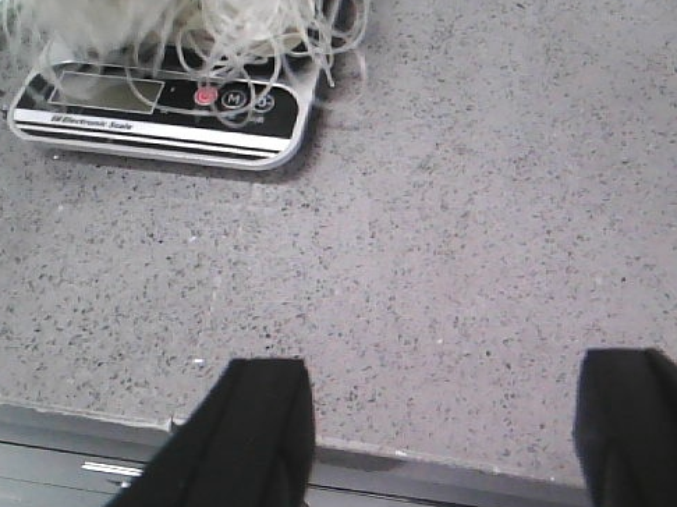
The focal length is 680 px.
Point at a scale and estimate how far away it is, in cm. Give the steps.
Pixel: (103, 110)
Opposite edges: (14, 98), (310, 114)
Span in the image = sqrt((310 - 14)^2 + (114 - 98)^2) = 296 px
True span ≈ 15.0 cm
Distance = focal length * true span / span in the image = 680 * 15.0 / 296 = 34.5 cm
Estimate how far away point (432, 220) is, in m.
0.340
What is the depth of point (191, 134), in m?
0.340
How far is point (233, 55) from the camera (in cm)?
34.9
